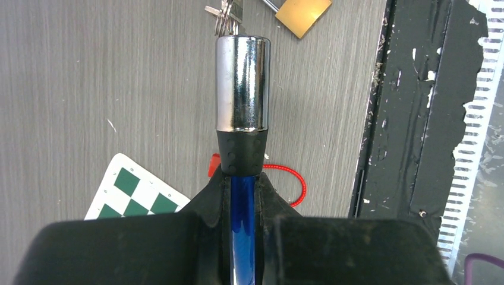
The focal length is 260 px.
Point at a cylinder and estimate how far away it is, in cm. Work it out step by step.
Position in the image: (242, 56)
Edges: (243, 35), (243, 132)
Size in pixels = 132 - 35 = 97 px
Physical size ~ 3.8 cm
Distance from the camera = focal length * physical size / size in pixels = 260 * 3.8 / 97 = 10.2 cm
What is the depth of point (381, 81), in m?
0.325
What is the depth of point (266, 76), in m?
0.108
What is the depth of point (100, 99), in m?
0.402
